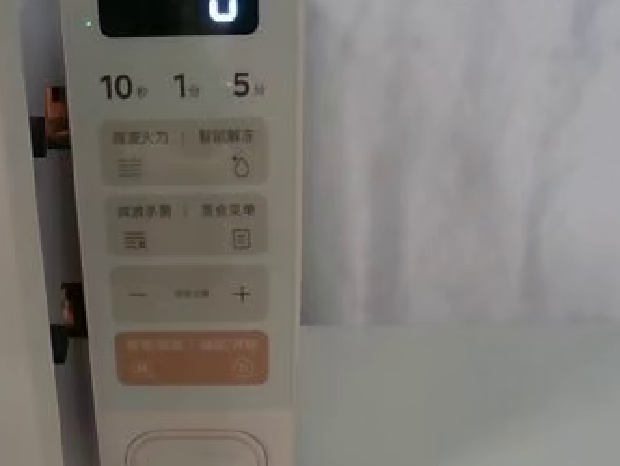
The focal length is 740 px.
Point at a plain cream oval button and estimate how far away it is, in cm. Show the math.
Pixel: (196, 463)
Opposite edges: (125, 460), (267, 460)
Span in pixels = 267 - 125 = 142 px
True span ≈ 5.7 cm
Depth = focal length × true span / span in pixels = 740 × 5.7 / 142 = 29.7 cm
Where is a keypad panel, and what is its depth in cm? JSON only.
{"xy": [181, 207], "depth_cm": 26.0}
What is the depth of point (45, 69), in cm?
25.8
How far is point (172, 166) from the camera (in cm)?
25.5
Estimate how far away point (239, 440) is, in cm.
29.2
